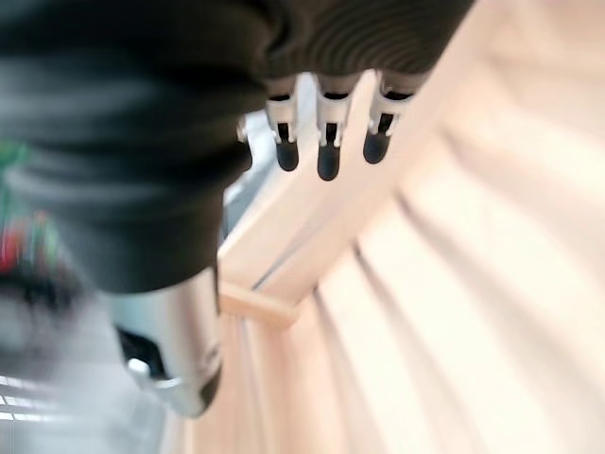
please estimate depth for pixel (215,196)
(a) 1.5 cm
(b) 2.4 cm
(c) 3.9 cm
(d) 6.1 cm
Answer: (d) 6.1 cm
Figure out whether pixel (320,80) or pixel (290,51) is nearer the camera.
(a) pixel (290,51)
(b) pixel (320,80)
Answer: (a) pixel (290,51)
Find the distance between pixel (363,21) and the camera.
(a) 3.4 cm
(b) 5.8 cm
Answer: (b) 5.8 cm
